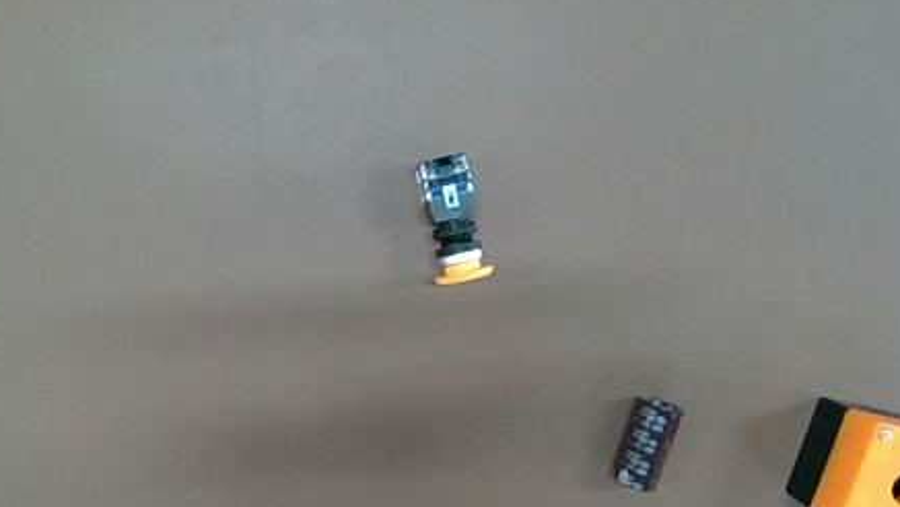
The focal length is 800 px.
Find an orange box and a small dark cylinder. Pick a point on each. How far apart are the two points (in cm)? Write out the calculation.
Orange box: pixel (886, 472), depth ≈ 51.4 cm
Small dark cylinder: pixel (649, 444), depth ≈ 54.5 cm
Gap in the image plane ≈ 14.5 cm
Depth gap = 54.5 − 51.4 = 3.1 cm
Total distance = √(gap in the image plane² + depth gap²) = √(14.5² + 3.1²) = 14.8 cm
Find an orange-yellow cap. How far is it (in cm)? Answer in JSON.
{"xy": [464, 273], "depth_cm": 50.9}
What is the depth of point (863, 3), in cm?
50.6
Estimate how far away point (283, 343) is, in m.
0.554
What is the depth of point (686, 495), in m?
0.582
